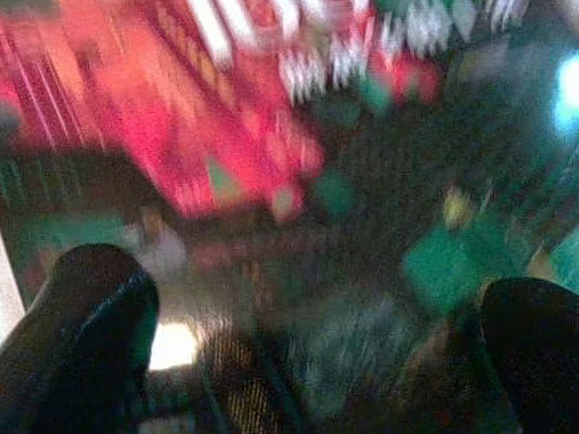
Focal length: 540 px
Question: depth of pixel (382, 244)
Answer in millimeters. Leave out the unit.
Answer: 109

Question: Is pixel (353, 410) more than 40 mm from where the picture was taken?
Answer: yes

Question: How far off is the book seen at (288, 121) from whoever took this picture? Answer in millimeters. Leave out the unit.
Answer: 113

Question: nearer the camera? pixel (334, 393) or pixel (384, 20)
Answer: pixel (334, 393)

Question: is pixel (429, 7) behind pixel (72, 253) depth-wise
Answer: yes

